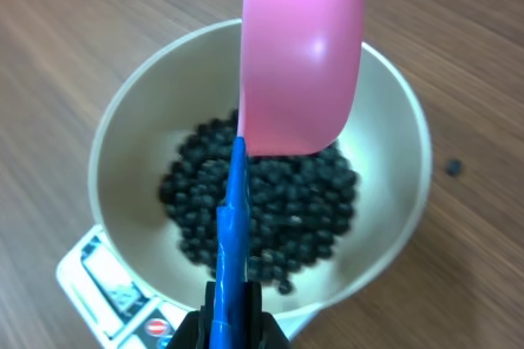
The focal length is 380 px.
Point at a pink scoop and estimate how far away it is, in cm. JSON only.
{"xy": [301, 12], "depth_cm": 11.2}
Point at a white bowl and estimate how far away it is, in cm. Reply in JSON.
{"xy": [178, 92], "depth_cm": 24.4}
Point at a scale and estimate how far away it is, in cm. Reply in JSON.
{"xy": [133, 321], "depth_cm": 25.5}
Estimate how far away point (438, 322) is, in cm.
23.5
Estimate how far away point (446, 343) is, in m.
0.230
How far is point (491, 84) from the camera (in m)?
0.286
